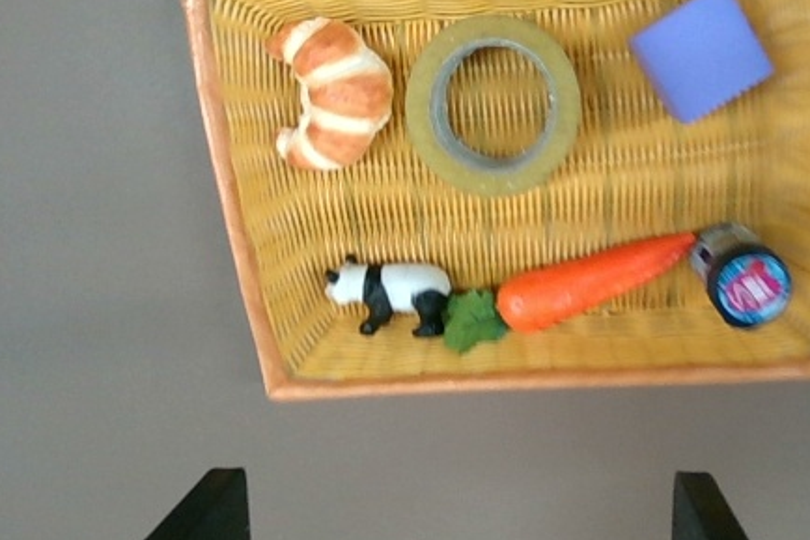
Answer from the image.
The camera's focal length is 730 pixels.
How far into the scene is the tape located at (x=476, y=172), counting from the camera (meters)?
Approx. 0.463 meters.

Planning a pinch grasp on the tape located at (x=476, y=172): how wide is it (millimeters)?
Approx. 109 millimeters.

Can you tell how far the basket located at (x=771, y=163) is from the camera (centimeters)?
Approx. 48.9 centimeters.

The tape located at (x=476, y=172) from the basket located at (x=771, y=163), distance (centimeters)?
Approx. 20.1 centimeters.

